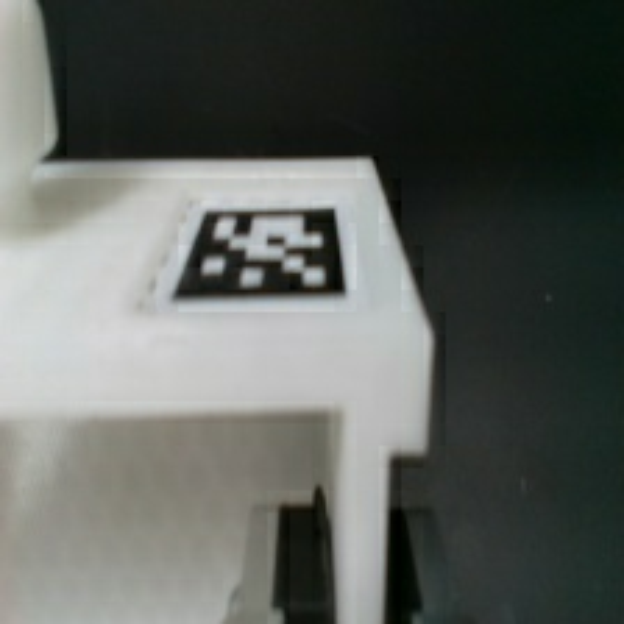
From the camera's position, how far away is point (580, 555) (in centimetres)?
11.9

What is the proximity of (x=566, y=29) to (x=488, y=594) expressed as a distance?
8.3cm

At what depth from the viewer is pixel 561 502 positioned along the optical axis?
0.12 meters

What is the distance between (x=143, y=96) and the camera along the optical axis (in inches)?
3.78

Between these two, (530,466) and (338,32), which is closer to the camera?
(338,32)

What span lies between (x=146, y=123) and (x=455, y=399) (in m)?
0.08

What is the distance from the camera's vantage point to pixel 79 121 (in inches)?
3.83

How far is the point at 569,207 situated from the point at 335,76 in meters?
0.06

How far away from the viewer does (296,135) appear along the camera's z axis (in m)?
0.10

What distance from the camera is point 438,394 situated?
11.0cm

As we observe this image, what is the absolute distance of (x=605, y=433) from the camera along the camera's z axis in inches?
4.40

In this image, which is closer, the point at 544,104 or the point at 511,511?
the point at 544,104

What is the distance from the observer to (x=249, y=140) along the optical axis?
9.8 cm

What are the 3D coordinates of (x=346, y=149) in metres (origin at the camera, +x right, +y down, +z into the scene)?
(0.007, -0.020, 0.098)

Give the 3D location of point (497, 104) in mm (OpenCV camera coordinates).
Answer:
(39, -25, 96)

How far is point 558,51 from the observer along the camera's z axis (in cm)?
9.4

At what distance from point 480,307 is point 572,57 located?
36 mm

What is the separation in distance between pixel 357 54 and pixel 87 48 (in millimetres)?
58

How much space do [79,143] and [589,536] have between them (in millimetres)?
139

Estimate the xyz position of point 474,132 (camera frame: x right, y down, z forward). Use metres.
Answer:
(0.035, -0.022, 0.097)
